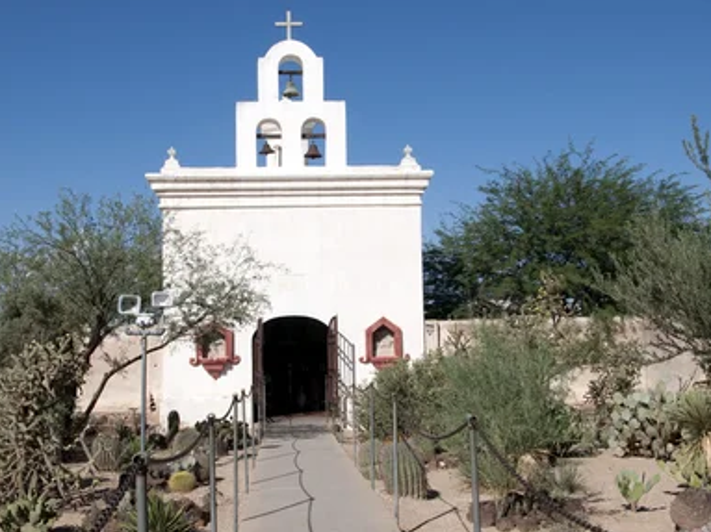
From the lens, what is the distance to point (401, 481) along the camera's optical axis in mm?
12747

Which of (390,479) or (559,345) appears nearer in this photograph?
(390,479)

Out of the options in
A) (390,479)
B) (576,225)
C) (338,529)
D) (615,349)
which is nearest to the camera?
(338,529)

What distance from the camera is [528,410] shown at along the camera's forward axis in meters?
12.3

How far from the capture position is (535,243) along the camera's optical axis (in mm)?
29834

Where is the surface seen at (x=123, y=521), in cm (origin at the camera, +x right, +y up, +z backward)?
(-261, -288, -1058)

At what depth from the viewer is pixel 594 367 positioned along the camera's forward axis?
66.0 feet

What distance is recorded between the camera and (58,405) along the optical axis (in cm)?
1187

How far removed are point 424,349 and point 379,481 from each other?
7.89 m

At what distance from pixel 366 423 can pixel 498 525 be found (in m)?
6.97

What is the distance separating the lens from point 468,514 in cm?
1150

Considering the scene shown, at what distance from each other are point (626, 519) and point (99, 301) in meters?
9.91

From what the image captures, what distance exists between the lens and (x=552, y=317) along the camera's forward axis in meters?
23.0

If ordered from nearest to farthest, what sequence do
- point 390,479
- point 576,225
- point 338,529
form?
point 338,529
point 390,479
point 576,225

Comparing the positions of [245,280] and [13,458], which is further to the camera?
[245,280]

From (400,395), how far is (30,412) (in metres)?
7.71

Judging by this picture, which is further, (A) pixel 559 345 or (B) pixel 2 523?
(A) pixel 559 345

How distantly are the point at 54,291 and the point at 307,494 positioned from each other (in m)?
6.94

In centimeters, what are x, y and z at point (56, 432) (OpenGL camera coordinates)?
(-375, -210, -1175)

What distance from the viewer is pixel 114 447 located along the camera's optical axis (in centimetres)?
1591

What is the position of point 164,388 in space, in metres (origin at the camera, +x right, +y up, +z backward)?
(-4.40, -2.82, -21.66)

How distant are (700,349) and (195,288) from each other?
9.64 meters

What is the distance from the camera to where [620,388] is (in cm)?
1948
